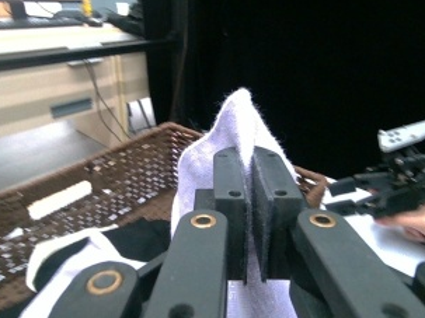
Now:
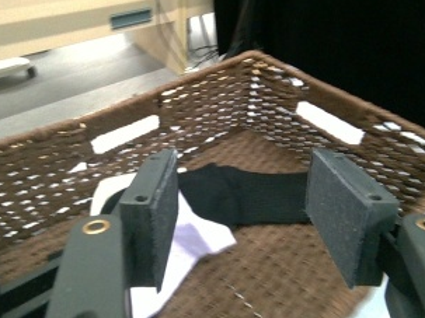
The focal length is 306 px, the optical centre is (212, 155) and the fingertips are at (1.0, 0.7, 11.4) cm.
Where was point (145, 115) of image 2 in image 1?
[77, 181]
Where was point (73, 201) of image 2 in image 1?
[8, 268]
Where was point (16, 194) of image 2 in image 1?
out of view
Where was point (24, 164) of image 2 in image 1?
out of view
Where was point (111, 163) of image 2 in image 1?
[47, 227]
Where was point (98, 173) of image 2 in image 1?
[35, 237]
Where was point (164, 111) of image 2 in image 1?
[95, 176]
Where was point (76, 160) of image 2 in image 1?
[13, 226]
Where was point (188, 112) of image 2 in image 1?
[118, 177]
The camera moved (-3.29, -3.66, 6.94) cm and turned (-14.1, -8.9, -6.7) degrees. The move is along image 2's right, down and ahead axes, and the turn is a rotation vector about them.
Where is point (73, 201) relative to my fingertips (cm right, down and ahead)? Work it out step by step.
Same point in image 1: (8, 268)
Lens distortion: small
Corrected for the turn = (8, 268) rotated by (14.1, 8.9, 6.7) degrees = (72, 164)
Disparity in y = 164 - 201 = -37 px
Pixels from centre = 164 - 155 = 9 px
Depth = (focal length * move down - pixels from centre * move ahead) / disparity = (306 * (-3.66) - 9 * 6.94) / (-37) = (-1119.96 - 62.46) / (-37) = -1182.42 / (-37) = 32.0 cm
Right of the camera = (x - centre x) * depth / focal length = (73 - 212) * 32.0 / 306 = -14.5 cm
Down from the camera = (y - centre y) * depth / focal length = (201 - 155) * 32.0 / 306 = 4.8 cm
Offset = (right, down, depth) - fingertips = (-14.5, 4.8, 32.0) - (1.0, 0.7, 11.4) = (-15.5, 4.1, 20.6) cm
Between the fingers? no
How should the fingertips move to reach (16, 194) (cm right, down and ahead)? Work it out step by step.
Same point in image 1: out of view, so can't triangulate
Estimated depth: about 28.3 cm
Right of the camera: about -18.4 cm
Down from the camera: about 3.6 cm
Offset = (right, down, depth) - fingertips = (-18.4, 3.6, 28.3) - (1.0, 0.7, 11.4) = (-19.4, 2.9, 16.9) cm
Between the fingers? no
